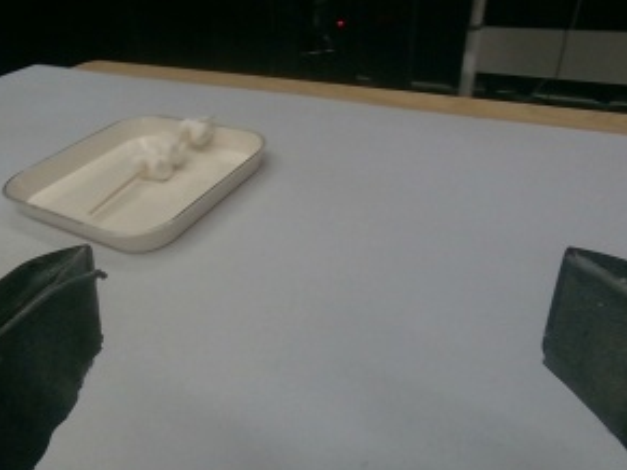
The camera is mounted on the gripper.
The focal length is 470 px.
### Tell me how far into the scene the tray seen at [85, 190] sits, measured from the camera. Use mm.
334 millimetres

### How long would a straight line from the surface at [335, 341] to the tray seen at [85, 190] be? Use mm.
230 millimetres

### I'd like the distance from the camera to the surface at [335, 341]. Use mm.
214 millimetres

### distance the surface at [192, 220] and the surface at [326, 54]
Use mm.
1794 millimetres

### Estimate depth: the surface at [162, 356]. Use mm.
209 millimetres

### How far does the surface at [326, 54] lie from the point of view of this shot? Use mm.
1925 millimetres

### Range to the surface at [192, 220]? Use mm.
289 millimetres

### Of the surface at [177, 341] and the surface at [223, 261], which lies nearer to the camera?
the surface at [177, 341]

